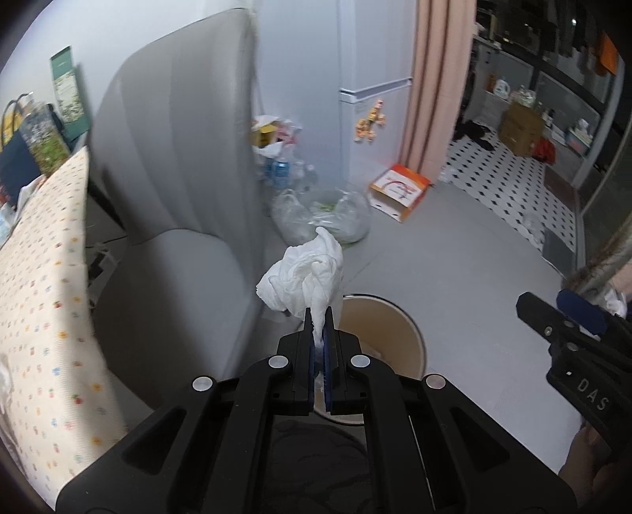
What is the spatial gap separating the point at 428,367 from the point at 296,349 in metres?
0.839

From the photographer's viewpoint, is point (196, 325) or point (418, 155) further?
point (418, 155)

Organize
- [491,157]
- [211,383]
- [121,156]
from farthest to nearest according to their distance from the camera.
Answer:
[491,157] → [121,156] → [211,383]

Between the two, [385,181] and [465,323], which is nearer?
[465,323]

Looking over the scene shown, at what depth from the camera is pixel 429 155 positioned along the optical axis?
1.047 meters

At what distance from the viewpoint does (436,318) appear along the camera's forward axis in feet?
2.704

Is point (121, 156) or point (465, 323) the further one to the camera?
point (465, 323)

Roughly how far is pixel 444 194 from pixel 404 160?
0.298 m

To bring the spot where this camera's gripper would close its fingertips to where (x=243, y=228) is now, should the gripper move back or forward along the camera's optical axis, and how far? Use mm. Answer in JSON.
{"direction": "forward", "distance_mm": 223}

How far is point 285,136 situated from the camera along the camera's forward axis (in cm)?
95.9

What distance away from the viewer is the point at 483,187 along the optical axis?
1246mm

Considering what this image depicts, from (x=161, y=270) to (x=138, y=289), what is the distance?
0.075 m

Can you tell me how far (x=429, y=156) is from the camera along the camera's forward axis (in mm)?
1047

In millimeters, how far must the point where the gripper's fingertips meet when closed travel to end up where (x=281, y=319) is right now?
766

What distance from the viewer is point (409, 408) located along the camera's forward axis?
0.212 ft

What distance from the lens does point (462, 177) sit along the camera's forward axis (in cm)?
129.9

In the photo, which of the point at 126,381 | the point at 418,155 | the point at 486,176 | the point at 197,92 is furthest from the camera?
the point at 486,176

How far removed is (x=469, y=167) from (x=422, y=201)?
25.01 inches

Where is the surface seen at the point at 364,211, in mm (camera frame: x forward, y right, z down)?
(834, 171, -146)

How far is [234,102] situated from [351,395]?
295mm

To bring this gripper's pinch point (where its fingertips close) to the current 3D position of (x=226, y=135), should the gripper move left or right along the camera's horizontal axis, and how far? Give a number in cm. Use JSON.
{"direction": "left", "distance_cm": 10.8}

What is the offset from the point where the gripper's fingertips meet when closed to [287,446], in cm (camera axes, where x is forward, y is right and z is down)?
(9.7, -3.4, 20.2)

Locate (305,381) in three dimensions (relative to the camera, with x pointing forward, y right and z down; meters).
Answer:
(0.072, -0.003, 0.042)

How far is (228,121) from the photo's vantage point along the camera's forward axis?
24.4 centimetres

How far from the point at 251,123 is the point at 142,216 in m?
0.433

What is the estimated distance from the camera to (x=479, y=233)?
3.412 ft

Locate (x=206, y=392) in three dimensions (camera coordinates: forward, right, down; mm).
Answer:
(60, -34, 43)
